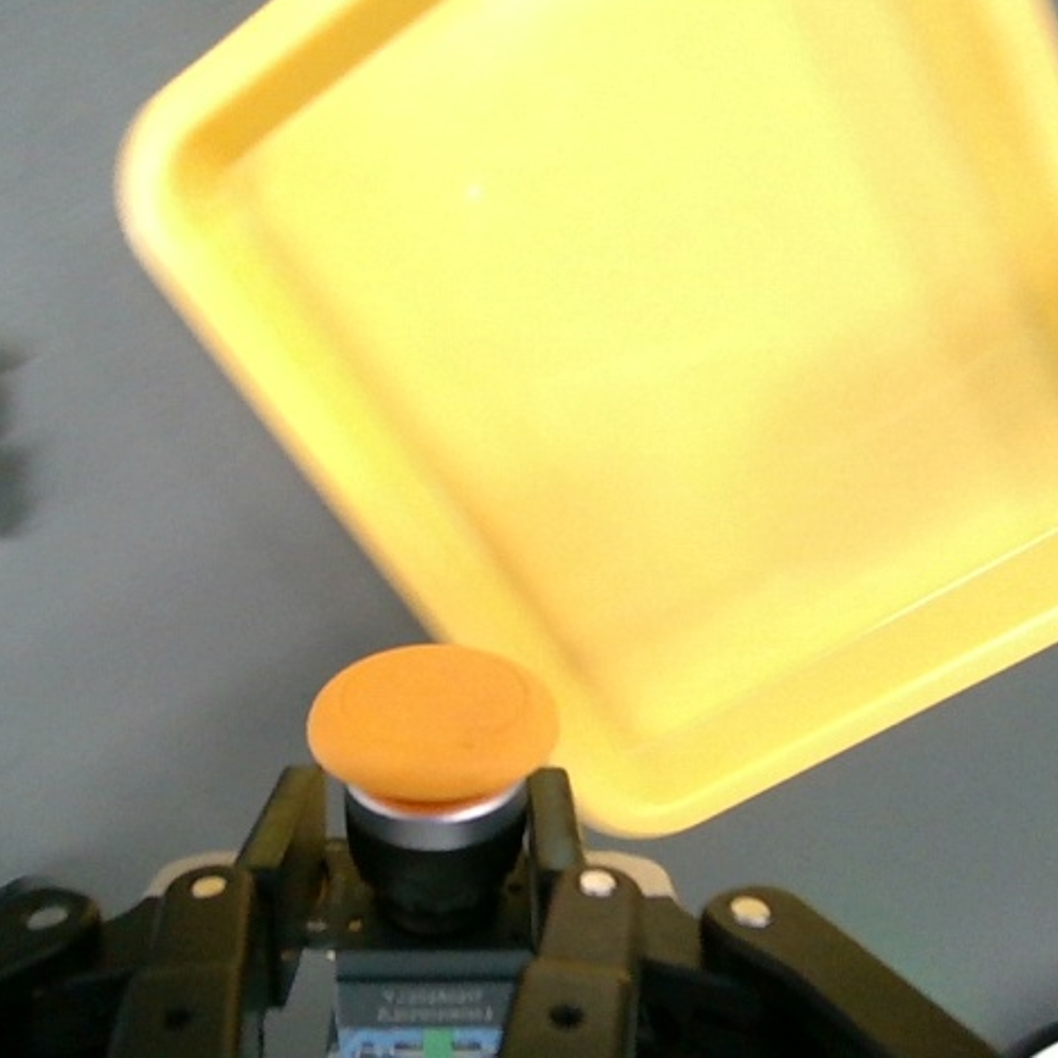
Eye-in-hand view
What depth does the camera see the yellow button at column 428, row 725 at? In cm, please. 13.5 cm.
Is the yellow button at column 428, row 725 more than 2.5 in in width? No.
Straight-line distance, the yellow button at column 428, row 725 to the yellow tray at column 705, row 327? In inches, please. 8.8 in.
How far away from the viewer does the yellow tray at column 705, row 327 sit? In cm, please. 31.3 cm.
